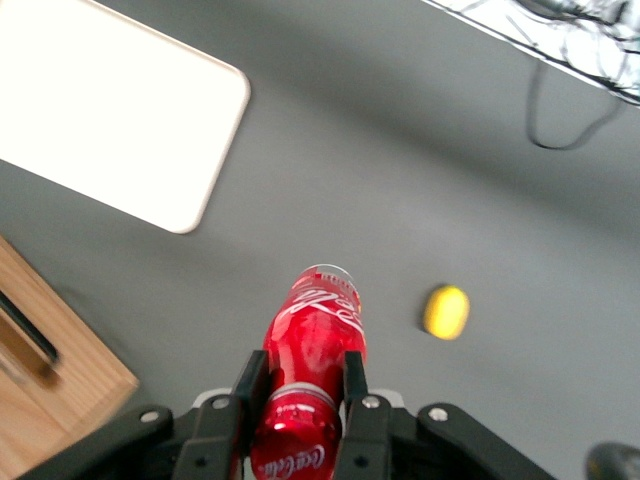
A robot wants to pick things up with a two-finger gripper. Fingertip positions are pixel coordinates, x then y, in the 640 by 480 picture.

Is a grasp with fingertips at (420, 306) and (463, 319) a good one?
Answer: Yes

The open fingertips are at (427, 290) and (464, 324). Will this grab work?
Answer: Yes

